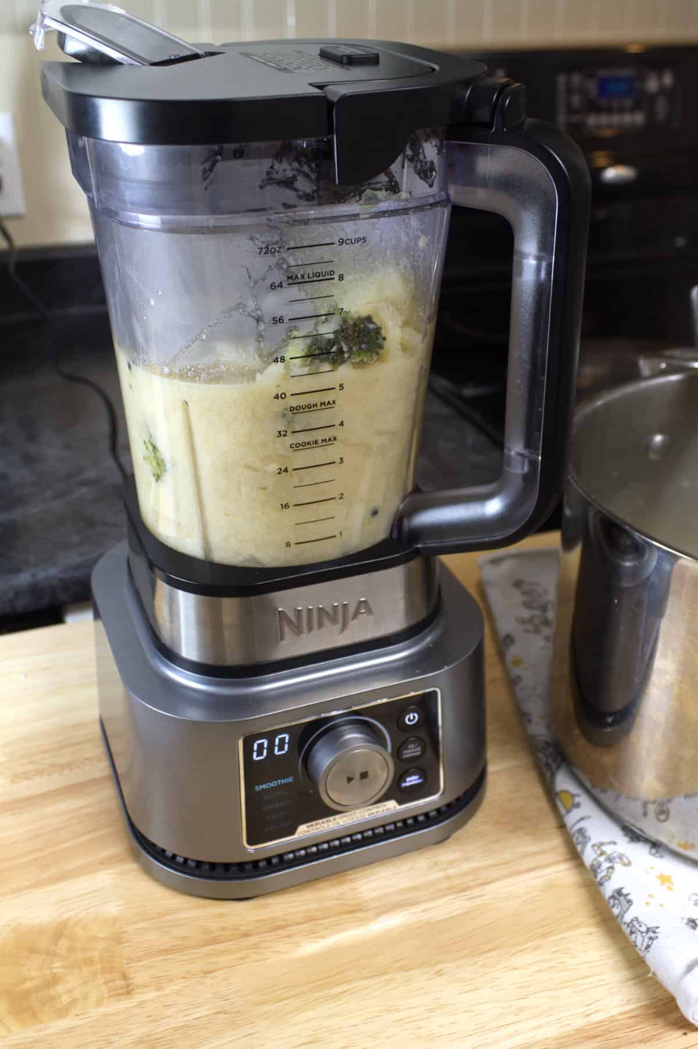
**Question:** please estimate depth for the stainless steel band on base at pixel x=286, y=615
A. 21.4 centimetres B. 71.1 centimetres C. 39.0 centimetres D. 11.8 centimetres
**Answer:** B

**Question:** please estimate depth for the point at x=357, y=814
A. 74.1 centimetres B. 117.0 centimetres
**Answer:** A

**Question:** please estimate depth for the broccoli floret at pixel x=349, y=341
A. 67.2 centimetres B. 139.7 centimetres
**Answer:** A

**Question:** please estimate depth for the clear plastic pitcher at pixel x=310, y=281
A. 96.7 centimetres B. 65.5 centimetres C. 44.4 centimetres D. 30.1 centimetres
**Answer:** B

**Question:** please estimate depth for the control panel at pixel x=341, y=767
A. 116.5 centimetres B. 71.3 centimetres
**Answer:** B

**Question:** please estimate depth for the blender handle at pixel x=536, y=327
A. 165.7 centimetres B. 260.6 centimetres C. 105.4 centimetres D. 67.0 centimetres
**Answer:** D

